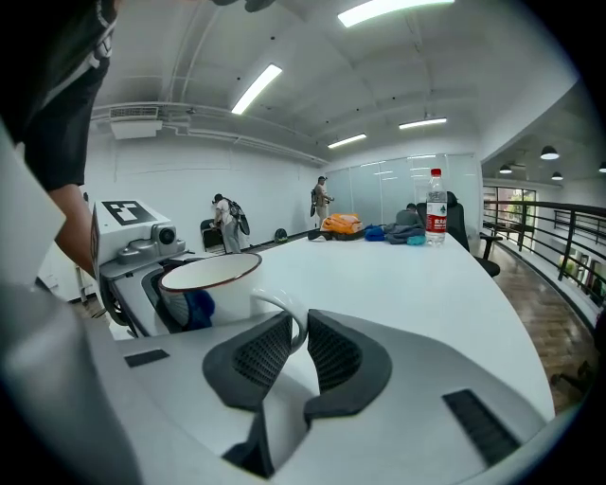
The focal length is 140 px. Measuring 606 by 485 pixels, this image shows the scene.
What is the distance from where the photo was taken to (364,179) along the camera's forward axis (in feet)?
15.520

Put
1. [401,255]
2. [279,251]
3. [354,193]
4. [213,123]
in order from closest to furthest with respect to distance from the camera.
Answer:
[401,255] → [279,251] → [213,123] → [354,193]

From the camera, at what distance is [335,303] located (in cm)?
20.5

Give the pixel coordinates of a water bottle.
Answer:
(436, 205)

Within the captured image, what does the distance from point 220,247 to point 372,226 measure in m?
3.475

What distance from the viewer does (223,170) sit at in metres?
3.191

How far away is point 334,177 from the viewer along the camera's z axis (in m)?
5.539

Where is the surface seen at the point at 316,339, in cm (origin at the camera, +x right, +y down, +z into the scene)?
(1.2, 7.1, 9.0)

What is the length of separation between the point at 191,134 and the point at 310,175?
13.687 ft

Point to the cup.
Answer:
[204,284]

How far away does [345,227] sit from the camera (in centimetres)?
54.0

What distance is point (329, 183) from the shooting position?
5748mm

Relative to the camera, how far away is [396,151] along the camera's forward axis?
375.7cm

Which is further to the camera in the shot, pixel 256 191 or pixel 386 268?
pixel 256 191

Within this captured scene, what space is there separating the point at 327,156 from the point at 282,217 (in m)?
3.314

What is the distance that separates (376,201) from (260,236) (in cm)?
405.2

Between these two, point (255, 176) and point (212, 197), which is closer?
point (212, 197)

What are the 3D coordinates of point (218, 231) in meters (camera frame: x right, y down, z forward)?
(-1.964, -0.204, 3.151)

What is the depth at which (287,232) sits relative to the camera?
15.670 feet
